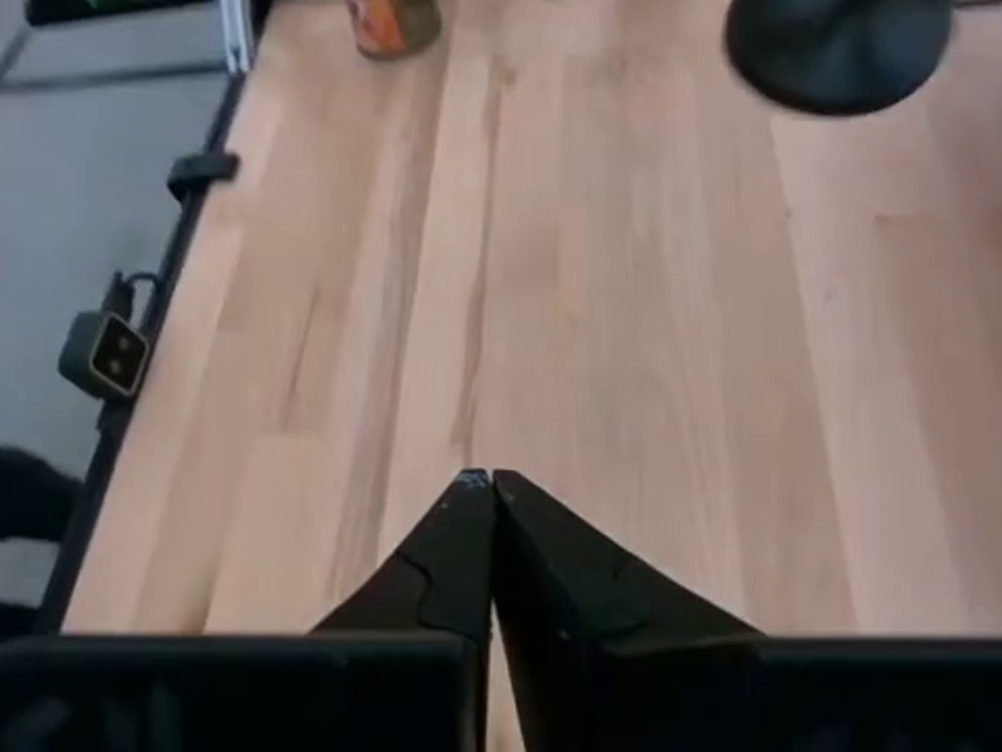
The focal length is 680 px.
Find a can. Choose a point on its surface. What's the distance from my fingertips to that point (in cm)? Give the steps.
Where the fingertips would meet: pixel (485, 497), depth ≈ 10.9 cm
Can: pixel (408, 32), depth ≈ 55.9 cm
Forward = object depth - fingertip depth = 55.9 - 10.9 = 45.0 cm
Right of the fingertips ≈ -2.0 cm
Down from the fingertips ≈ -30.9 cm
Total distance = √(forward² + right² + down²) = √(45.0² + (-2.0)² + (-30.9)²) = 54.6 cm
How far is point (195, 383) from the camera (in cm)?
45.9
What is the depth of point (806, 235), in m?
0.414
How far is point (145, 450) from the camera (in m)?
0.441
